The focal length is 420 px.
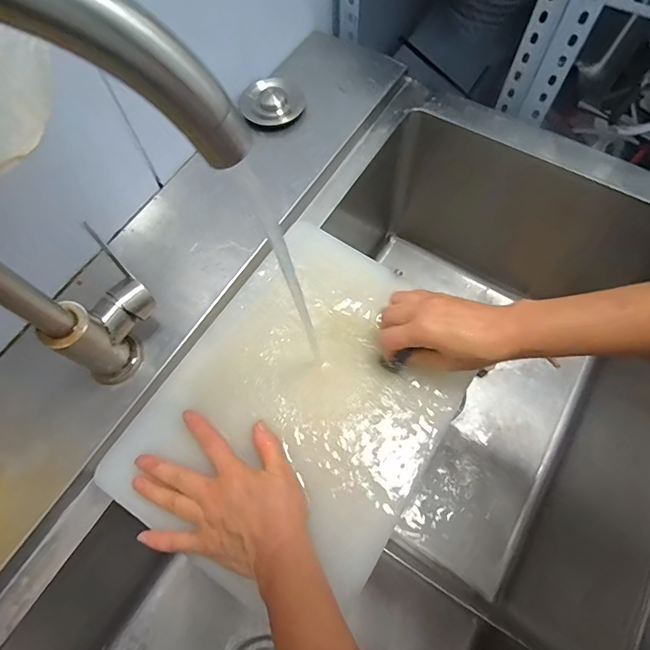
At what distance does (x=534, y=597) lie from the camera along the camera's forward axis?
63.2cm

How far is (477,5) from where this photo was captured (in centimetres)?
78.7

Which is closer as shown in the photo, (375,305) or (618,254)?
(375,305)

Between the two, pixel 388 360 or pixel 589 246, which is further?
pixel 589 246

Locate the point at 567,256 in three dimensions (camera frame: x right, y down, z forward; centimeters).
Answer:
(38.7, -10.9, 67.2)

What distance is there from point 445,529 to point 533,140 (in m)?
0.58

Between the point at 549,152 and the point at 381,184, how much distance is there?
0.29 m

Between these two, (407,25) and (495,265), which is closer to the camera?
(495,265)

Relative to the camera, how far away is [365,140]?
564mm

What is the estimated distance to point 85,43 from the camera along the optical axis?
12.6cm

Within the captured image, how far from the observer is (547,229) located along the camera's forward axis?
2.147 feet

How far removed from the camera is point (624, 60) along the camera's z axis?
2.683 ft

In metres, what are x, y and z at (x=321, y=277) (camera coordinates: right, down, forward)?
(-0.004, -0.056, 0.491)

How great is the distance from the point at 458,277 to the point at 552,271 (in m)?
0.16

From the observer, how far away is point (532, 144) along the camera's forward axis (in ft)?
1.83

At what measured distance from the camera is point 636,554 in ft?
2.17

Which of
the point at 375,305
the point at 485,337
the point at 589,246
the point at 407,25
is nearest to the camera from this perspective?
the point at 485,337

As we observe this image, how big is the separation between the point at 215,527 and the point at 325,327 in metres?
0.22

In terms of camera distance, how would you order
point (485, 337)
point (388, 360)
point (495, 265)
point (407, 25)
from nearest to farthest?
1. point (485, 337)
2. point (388, 360)
3. point (495, 265)
4. point (407, 25)

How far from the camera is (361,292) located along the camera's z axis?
1.575ft

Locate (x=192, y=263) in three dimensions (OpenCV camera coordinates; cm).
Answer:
(-15.4, -7.1, 48.6)

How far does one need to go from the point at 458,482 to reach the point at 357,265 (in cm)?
41.7

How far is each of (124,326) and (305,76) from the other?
415 mm
